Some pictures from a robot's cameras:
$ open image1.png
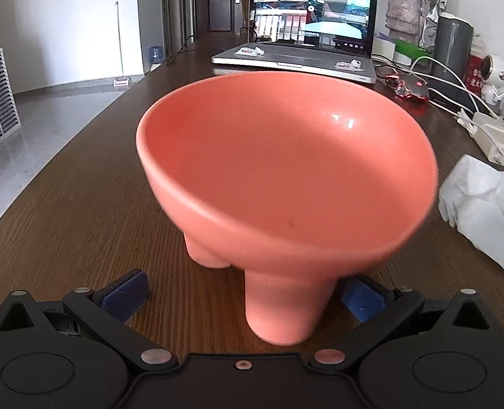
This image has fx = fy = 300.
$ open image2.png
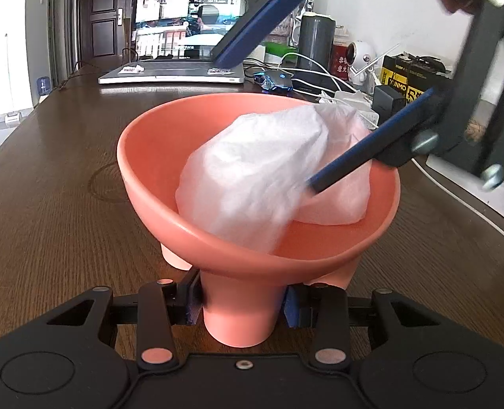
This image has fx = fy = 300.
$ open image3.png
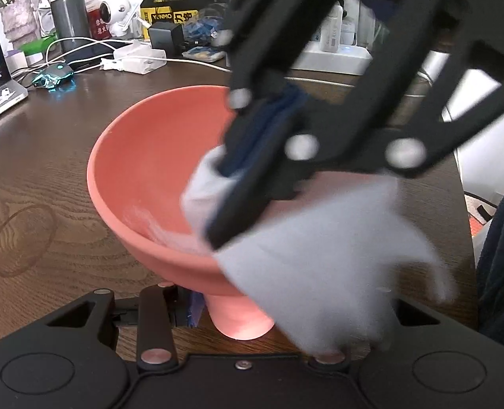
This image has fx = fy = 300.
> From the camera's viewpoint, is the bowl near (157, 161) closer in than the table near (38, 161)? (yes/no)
yes
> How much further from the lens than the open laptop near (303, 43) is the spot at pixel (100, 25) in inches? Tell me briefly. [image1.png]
By about 73.2 inches.
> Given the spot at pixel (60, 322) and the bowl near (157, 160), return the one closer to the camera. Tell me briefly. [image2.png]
The spot at pixel (60, 322) is in front.
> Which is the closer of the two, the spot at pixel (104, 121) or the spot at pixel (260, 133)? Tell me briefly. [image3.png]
Closer: the spot at pixel (260, 133)
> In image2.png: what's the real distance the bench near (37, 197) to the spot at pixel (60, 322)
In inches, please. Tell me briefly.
roughly 8.1 inches
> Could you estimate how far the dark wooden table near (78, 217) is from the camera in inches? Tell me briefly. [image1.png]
The camera is 7.7 inches from the dark wooden table near (78, 217).
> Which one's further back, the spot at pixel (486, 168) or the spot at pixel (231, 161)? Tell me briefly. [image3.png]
I think the spot at pixel (486, 168).
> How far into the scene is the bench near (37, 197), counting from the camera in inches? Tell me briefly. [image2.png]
It's 8.5 inches away.
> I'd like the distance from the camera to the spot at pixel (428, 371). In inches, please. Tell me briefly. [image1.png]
Somewhere near 1.9 inches.
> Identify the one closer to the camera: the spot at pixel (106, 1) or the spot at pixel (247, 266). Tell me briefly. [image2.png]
The spot at pixel (247, 266) sits closer.
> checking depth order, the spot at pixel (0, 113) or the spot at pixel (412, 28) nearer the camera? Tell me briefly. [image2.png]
The spot at pixel (412, 28) is nearer the lens.
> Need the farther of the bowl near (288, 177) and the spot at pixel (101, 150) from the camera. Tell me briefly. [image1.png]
The spot at pixel (101, 150) is more distant.
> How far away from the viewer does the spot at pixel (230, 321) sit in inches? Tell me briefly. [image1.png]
Estimated at 5.5 inches.
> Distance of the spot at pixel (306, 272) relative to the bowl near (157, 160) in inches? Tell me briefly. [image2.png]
Roughly 3.7 inches in a straight line.
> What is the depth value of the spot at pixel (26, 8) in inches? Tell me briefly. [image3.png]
It's about 22.5 inches away.
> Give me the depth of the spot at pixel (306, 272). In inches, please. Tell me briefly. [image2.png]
It's about 3.2 inches away.
